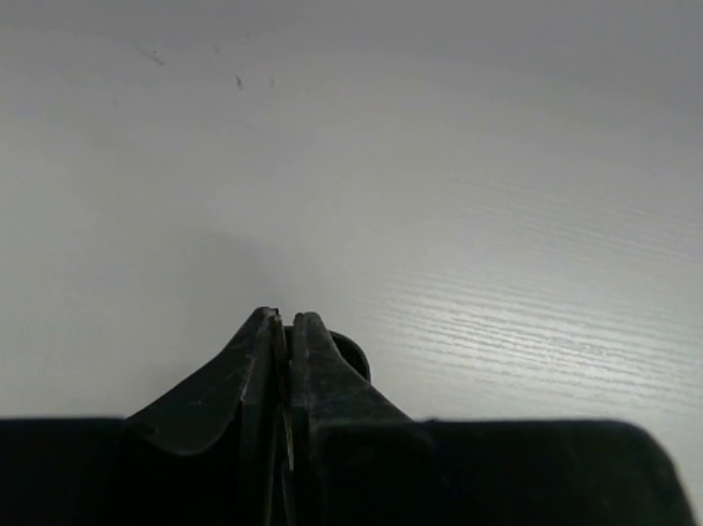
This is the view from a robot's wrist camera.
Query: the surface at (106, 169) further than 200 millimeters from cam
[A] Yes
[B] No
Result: [A]
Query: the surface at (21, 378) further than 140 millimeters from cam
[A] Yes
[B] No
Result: [A]
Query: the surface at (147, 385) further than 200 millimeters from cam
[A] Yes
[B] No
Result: [A]
